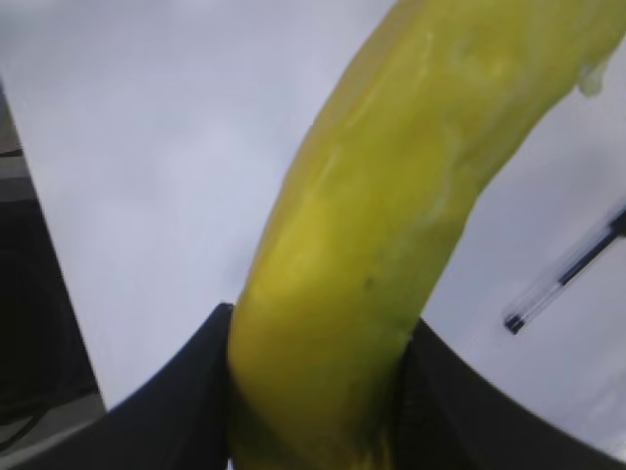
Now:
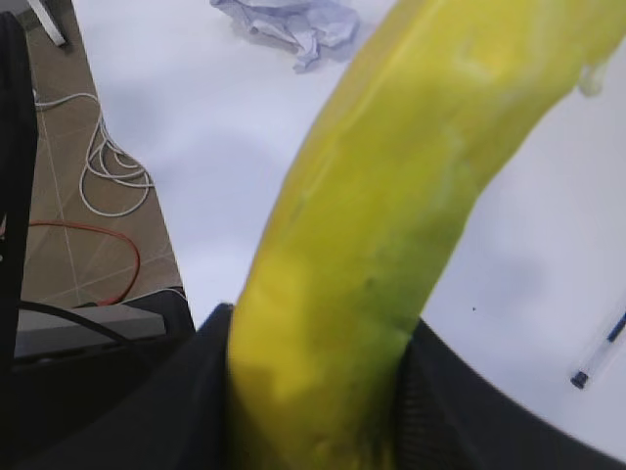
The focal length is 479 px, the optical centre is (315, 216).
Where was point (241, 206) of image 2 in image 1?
[113, 74]
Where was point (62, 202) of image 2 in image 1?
out of view
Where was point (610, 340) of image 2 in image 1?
[562, 282]
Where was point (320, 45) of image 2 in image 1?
out of view
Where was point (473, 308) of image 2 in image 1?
hidden
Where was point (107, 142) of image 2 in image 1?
out of view
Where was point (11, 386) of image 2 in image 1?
out of view
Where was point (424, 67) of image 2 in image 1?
moved
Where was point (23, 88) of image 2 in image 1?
out of view
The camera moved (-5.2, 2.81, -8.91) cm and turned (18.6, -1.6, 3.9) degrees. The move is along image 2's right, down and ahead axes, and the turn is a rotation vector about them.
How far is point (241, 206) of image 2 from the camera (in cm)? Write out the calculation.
Same point in image 1: (113, 74)
Lens distortion: small
Without the rotation = (113, 74) rotated by (-18.6, 1.6, -3.9) degrees = (132, 247)
Disparity in x = 132 - 241 = -109 px
Pixels from centre = 132 - 315 = -183 px
Depth = (focal length × move right - pixels from centre × move ahead) / disparity = (479 × (-5.2) - (-183) × (-8.91)) / (-109) = (-2490.8 - 1630.53) / (-109) = -4121.33 / (-109) = 37.8 cm
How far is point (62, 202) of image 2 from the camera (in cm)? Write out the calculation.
Same point in image 1: out of view, so can't triangulate
Depth by eye ≈ 123.2 cm
